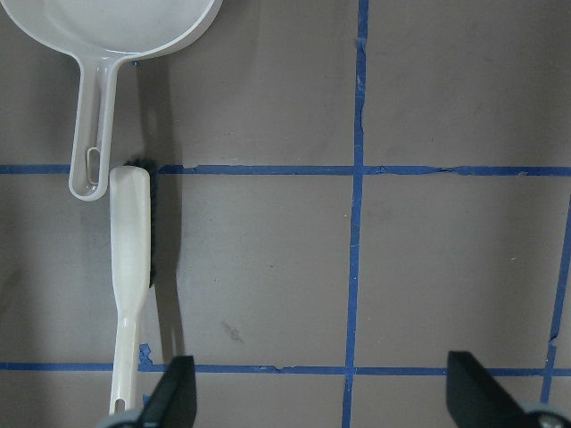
**Question:** the depth at the surface at (241, 176)?
**Answer:** Around 452 mm.

**Question:** Tell me by how much the surface at (158, 253) is farther from the camera than the surface at (29, 31).
**Answer:** Around 95 mm.

**Question:** I'm wondering how far the surface at (29, 31) is from the surface at (158, 253).
**Answer:** Around 249 mm.

**Question:** Distance from the surface at (391, 94) to the surface at (241, 176)?
**Answer:** Around 180 mm.

**Question:** How far back from the lens is the surface at (391, 94)?
**Answer:** Around 432 mm.

**Question:** Please report the distance between the lens and the surface at (306, 115).
**Answer:** Around 438 mm.

**Question:** Find the distance between the surface at (226, 54) and the camera.
**Answer:** Around 429 mm.

